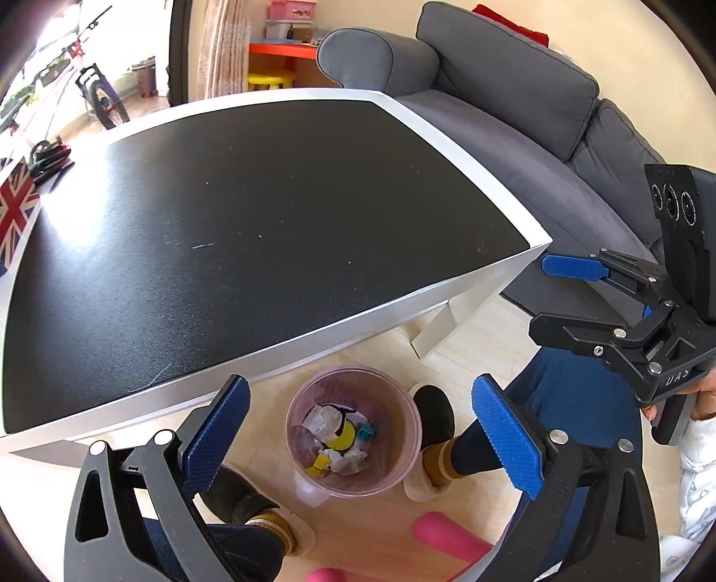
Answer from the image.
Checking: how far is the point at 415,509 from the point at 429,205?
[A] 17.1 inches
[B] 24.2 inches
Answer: B
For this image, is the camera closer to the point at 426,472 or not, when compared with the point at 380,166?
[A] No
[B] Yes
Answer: A
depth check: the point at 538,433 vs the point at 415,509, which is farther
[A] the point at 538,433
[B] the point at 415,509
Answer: B
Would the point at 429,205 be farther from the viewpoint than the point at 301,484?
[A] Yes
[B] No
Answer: B
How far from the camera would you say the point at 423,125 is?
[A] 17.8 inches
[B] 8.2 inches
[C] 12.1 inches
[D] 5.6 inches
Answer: A
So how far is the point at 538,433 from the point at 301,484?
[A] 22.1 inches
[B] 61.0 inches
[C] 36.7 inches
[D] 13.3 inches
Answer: A
